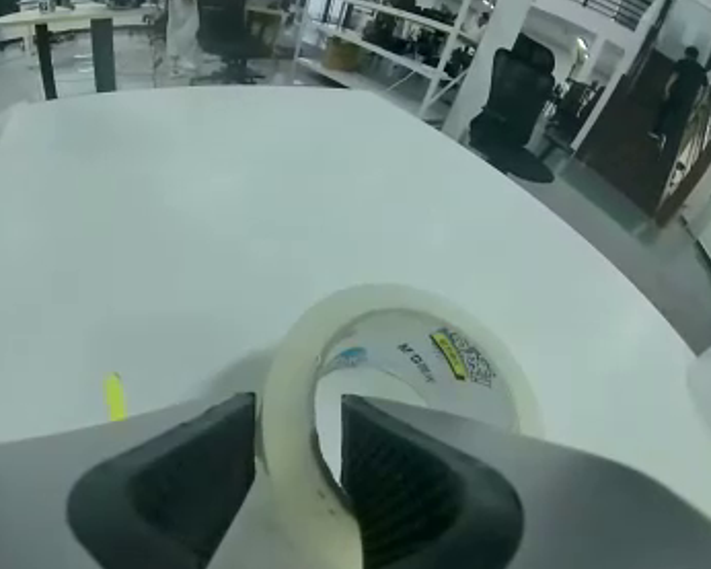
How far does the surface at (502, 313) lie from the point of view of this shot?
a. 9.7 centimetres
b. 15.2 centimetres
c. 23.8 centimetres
c
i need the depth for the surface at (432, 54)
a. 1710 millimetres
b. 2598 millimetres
b
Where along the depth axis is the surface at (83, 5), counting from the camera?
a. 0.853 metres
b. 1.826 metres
a
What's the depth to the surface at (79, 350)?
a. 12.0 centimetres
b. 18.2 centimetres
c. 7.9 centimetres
a
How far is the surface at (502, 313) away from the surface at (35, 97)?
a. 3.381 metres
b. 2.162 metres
a
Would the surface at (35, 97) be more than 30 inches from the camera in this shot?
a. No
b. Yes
b
